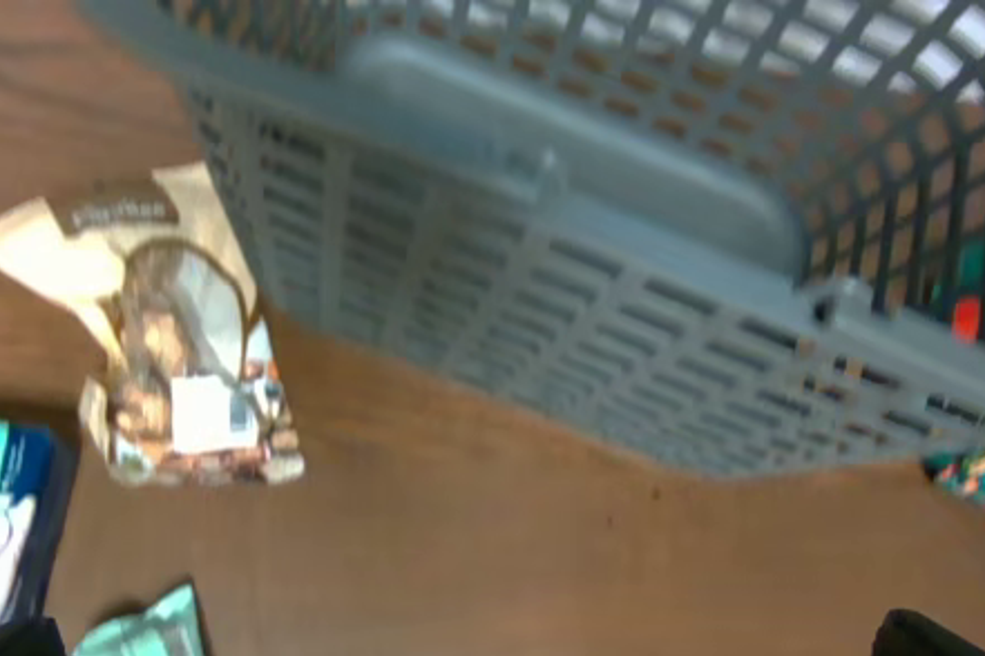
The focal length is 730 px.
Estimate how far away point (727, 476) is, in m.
0.493
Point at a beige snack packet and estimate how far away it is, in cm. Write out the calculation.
Location: (121, 248)
Edge pixels: (87, 191), (212, 482)
Apparent size = √((212 - 87)² + (482 - 191)²) = 317 px
Actual size ≈ 19.4 cm
Distance = focal length × actual size / apparent size = 730 × 19.4 / 317 = 44.7 cm
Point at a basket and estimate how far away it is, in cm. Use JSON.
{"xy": [706, 219], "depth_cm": 51.3}
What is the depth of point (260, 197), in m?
0.291
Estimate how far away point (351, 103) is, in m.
0.201
